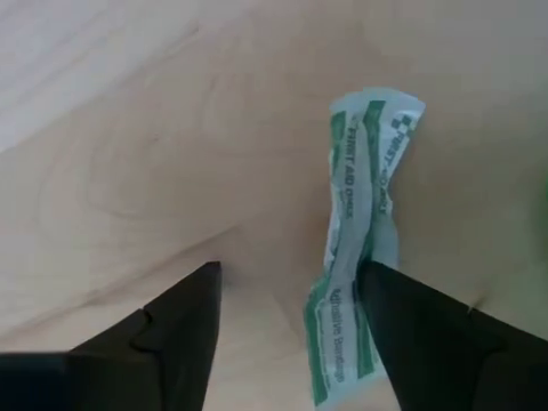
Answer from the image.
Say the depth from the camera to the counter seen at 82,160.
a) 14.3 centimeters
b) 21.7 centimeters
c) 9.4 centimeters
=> c)
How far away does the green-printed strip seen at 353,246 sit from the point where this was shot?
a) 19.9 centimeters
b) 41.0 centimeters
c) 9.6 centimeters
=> c)
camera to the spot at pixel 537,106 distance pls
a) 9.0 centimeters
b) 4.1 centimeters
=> a)
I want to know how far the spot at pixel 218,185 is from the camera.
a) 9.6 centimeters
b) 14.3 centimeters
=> a)
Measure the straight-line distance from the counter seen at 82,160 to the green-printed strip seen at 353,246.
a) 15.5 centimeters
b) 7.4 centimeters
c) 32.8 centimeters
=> b)
